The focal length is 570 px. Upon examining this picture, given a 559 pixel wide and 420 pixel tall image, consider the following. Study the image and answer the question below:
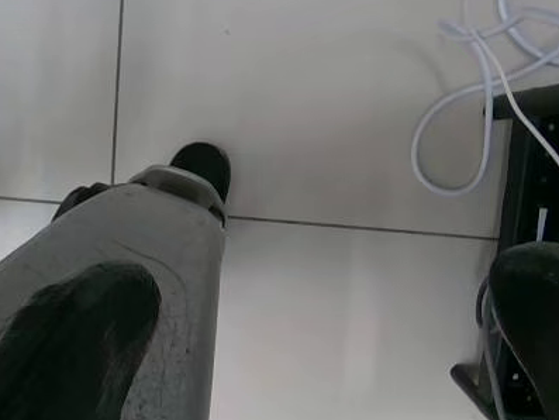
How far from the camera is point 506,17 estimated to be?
0.608m

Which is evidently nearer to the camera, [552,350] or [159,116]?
[552,350]

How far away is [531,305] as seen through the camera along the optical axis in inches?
3.60

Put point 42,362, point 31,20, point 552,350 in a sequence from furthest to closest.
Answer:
point 31,20
point 552,350
point 42,362

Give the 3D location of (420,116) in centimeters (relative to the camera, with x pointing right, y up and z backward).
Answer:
(15.1, 10.1, -61.5)

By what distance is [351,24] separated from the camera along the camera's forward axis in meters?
0.598

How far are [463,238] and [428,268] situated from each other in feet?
0.170

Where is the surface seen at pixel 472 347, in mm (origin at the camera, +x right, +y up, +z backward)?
(227, -161, -667)

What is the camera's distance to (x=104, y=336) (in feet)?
0.262

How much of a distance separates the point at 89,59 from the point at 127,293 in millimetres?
543

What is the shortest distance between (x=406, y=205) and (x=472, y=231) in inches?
3.27

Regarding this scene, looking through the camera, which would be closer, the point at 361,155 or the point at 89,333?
the point at 89,333

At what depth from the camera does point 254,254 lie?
0.631m

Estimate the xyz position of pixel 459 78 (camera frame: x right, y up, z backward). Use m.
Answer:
(0.193, 0.142, -0.613)

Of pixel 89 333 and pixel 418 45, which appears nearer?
pixel 89 333

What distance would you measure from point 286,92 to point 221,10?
0.106 m

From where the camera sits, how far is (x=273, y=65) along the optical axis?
0.597 m

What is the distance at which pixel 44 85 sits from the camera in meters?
0.577

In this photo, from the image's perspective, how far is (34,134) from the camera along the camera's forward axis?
58.3cm

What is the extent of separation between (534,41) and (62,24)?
0.495 metres

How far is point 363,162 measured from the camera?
2.022ft

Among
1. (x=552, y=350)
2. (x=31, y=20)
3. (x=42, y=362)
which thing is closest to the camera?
(x=42, y=362)

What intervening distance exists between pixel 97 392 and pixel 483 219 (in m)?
0.614
